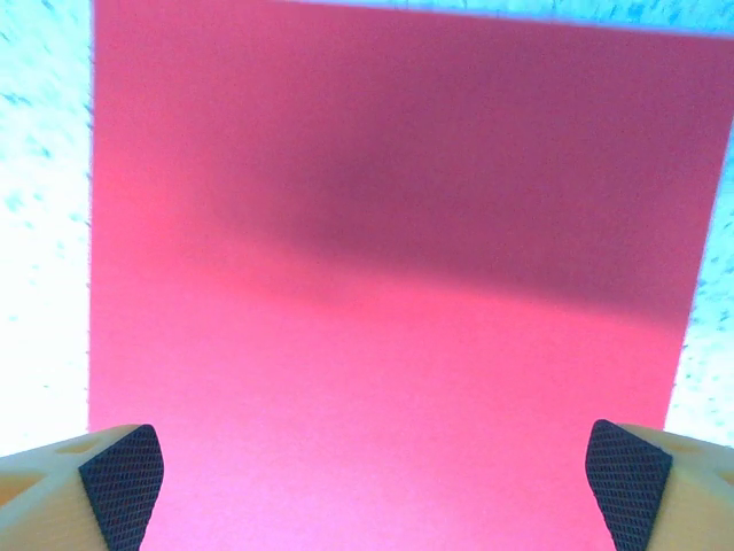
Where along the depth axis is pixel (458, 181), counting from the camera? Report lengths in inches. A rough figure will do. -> 5 inches.
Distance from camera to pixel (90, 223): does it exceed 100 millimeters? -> Yes.
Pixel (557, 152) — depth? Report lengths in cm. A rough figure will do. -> 13 centimeters.
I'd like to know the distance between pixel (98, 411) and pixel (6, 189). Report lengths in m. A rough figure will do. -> 0.08 meters.
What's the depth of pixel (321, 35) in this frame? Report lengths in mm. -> 135 millimeters.
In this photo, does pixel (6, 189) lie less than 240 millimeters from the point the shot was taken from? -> Yes.
